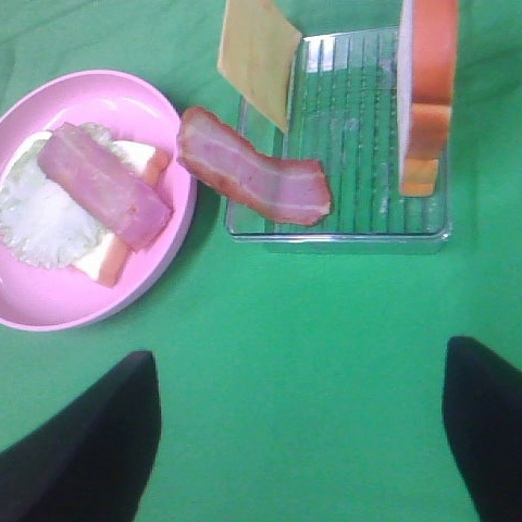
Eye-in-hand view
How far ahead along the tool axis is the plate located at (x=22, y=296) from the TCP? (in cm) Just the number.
27.5
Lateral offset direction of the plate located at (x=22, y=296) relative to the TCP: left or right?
left
